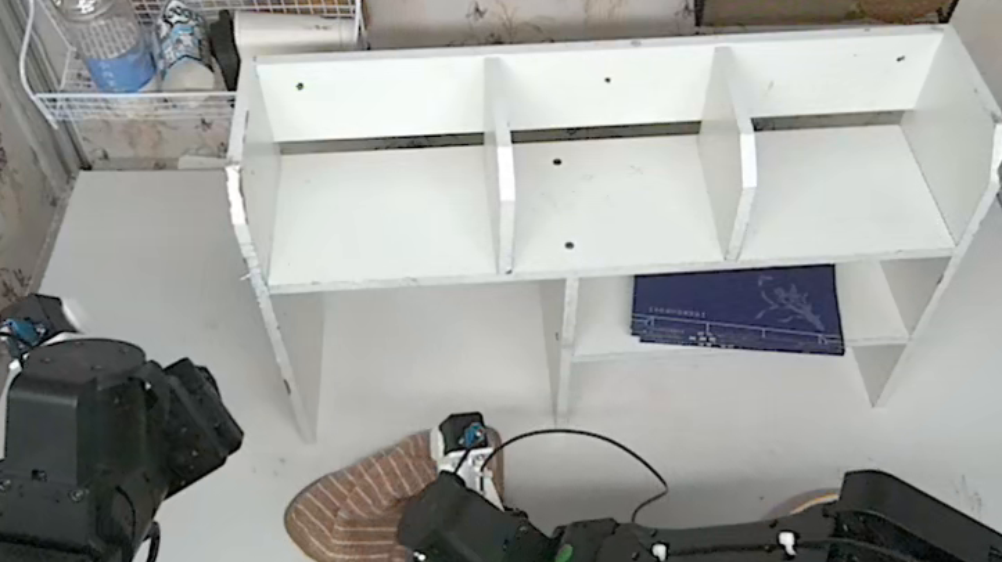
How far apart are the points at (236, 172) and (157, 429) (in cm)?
20.3
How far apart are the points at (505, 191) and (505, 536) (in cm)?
24.3
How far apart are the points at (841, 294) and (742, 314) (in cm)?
11.3
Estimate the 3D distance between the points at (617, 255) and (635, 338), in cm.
12.5
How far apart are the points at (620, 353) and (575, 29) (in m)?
0.402
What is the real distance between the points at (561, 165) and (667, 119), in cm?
9.9
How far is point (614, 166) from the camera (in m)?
0.886
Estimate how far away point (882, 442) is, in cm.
99.7
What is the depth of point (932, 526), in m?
0.519
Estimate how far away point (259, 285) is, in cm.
79.0
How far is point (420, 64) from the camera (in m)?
0.816
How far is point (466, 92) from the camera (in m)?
0.811
